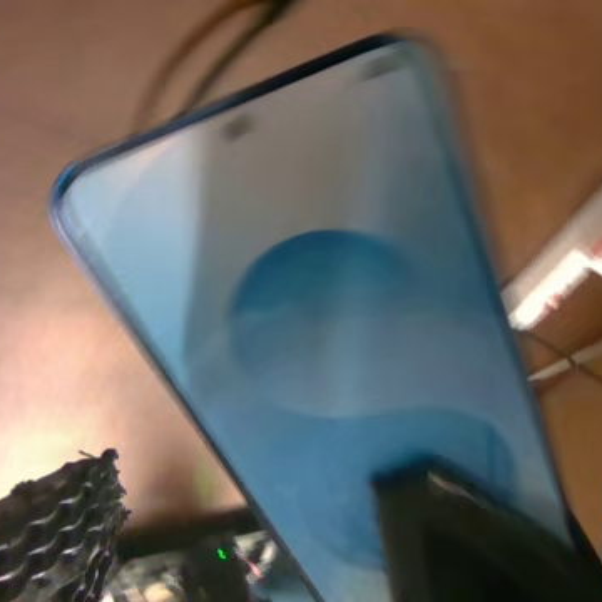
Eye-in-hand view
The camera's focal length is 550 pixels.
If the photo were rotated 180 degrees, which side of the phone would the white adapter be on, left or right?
left
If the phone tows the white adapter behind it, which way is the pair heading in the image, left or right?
left
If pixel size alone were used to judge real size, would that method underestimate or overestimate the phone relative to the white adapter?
overestimate
